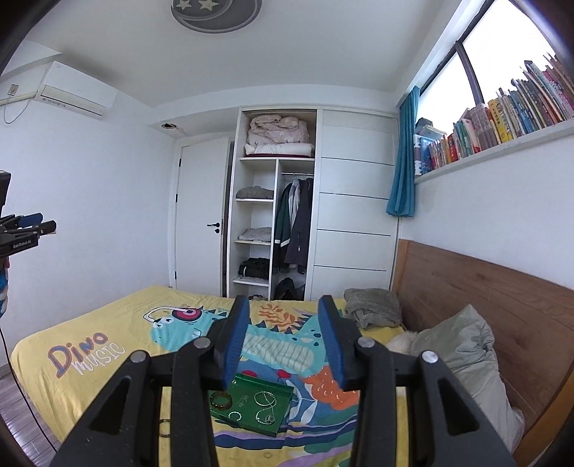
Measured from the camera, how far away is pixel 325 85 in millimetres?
1614

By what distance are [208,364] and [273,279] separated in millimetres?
1976

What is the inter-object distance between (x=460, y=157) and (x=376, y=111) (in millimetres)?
1073

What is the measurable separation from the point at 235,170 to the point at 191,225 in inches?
41.17

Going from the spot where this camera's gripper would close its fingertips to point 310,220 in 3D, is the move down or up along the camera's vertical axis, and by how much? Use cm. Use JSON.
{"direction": "up", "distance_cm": 21.7}

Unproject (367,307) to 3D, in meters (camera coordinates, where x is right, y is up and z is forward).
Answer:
(0.419, -0.328, 1.014)

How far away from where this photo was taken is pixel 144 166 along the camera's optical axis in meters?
2.077

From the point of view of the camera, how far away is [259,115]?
187.4 cm

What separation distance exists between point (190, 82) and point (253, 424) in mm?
2456

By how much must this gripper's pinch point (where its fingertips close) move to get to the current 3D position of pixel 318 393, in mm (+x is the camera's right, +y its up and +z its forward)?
(121, -495, 508)

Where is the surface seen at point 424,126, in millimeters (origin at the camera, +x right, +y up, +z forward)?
(956, 780, 1114)

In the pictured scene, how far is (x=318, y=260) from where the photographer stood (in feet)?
5.953

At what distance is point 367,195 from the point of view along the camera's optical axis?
1696 mm

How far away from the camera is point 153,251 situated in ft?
7.892

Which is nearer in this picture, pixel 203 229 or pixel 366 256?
pixel 366 256

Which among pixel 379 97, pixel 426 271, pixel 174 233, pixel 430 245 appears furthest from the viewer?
pixel 174 233

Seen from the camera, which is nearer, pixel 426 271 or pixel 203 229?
pixel 426 271

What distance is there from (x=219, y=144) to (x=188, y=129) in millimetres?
491

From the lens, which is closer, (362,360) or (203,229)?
(362,360)

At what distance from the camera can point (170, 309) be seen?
122.3 centimetres

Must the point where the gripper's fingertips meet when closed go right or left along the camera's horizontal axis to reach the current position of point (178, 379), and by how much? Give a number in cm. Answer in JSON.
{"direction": "left", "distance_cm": 3.7}

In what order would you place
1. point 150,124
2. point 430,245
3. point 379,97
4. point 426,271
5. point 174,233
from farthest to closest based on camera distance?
point 174,233, point 150,124, point 379,97, point 430,245, point 426,271

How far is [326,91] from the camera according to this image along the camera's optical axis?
162.1 centimetres

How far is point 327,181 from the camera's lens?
173.6 centimetres

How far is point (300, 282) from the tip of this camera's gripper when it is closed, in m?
2.081

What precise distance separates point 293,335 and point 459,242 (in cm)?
96.1

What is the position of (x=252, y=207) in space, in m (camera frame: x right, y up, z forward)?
(-0.346, 0.388, 2.421)
